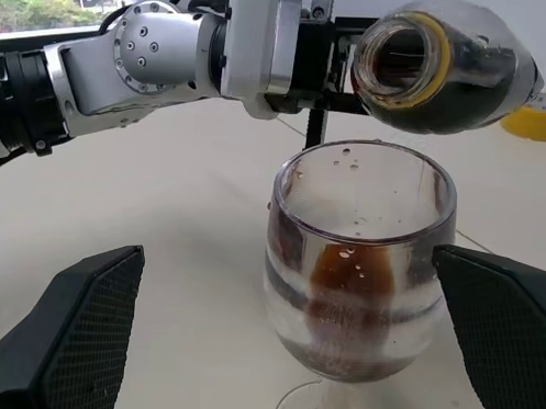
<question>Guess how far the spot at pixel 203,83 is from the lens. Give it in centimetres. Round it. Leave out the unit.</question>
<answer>26</answer>
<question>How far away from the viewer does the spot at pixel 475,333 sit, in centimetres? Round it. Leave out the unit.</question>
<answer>9</answer>
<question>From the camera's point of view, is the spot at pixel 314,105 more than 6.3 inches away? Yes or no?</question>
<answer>yes</answer>
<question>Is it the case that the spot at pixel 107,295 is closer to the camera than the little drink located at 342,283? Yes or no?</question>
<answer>yes</answer>
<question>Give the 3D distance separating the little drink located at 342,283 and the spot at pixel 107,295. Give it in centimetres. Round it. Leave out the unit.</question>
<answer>9</answer>
